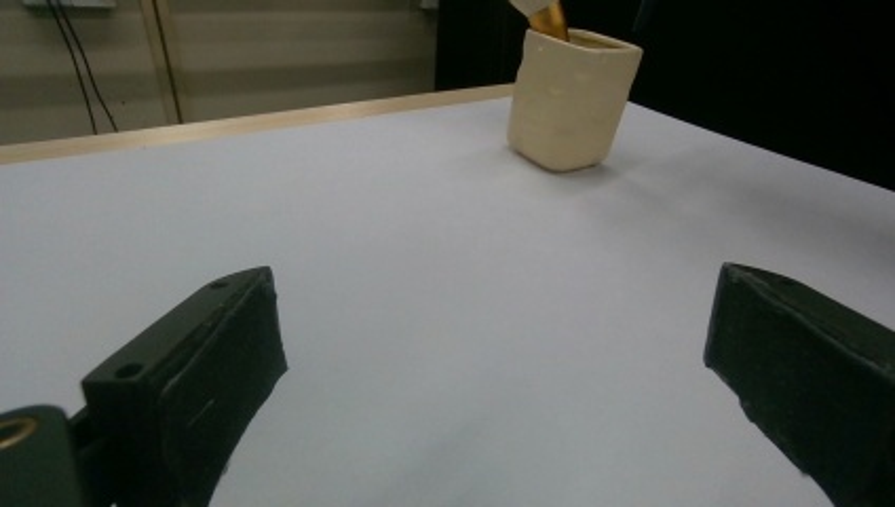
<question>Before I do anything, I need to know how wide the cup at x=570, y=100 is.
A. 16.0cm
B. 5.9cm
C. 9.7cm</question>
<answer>C</answer>
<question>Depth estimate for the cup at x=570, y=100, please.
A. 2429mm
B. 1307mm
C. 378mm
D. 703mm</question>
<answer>C</answer>
